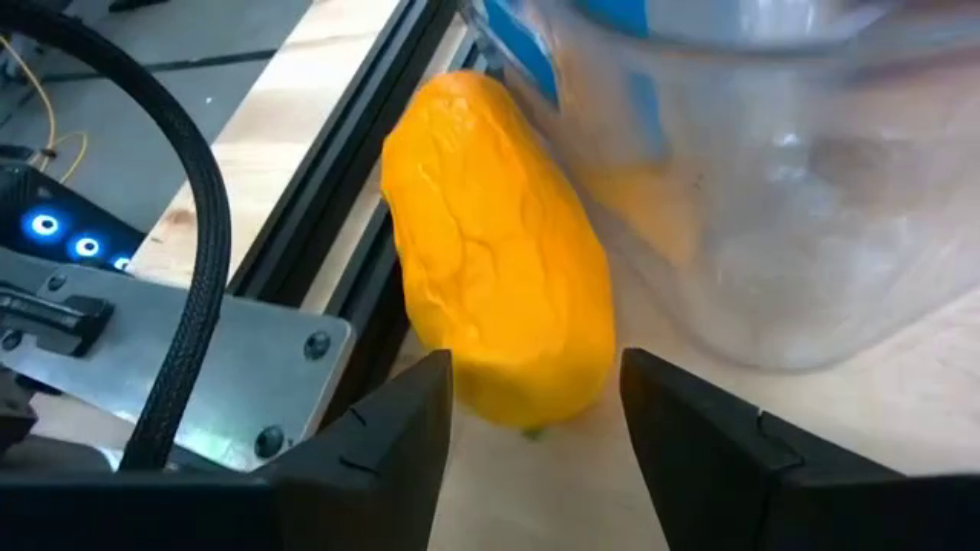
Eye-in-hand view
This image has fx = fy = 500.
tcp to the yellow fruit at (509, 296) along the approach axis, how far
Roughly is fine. about 1 centimetre
